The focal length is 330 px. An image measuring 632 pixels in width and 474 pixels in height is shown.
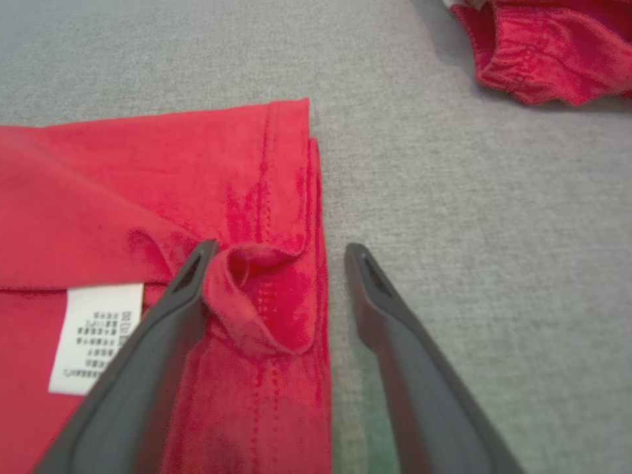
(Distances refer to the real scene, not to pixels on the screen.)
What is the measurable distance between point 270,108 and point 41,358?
0.382 ft

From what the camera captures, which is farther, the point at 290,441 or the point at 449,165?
the point at 449,165

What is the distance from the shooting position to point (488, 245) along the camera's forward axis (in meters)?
0.111

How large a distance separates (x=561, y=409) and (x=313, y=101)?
0.453ft

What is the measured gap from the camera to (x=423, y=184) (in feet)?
0.402

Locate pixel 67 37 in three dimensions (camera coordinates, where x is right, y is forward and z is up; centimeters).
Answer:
(-16.3, 19.1, 13.2)

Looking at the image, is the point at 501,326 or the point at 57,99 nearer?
the point at 501,326

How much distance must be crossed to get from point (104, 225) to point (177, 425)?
6.6cm

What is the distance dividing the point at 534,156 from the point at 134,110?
17.3 centimetres

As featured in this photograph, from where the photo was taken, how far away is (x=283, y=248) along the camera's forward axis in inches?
4.00

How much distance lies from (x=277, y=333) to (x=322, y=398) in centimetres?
2.0

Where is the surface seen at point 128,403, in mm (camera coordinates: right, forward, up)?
(-35, 56, -31)

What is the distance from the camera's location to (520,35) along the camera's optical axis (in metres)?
0.130

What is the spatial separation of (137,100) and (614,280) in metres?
0.201

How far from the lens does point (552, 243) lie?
111 millimetres

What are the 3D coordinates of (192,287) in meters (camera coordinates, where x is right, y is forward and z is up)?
(-0.032, 0.082, -0.013)

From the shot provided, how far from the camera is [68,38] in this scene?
0.190 metres

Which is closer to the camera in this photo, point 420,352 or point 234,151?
point 420,352

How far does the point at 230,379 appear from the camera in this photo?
0.086 meters

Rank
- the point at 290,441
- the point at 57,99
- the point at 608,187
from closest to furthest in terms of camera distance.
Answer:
the point at 290,441, the point at 608,187, the point at 57,99

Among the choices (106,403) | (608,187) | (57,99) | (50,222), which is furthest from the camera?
(57,99)

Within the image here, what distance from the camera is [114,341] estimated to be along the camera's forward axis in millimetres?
89

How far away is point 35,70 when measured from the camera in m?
0.170
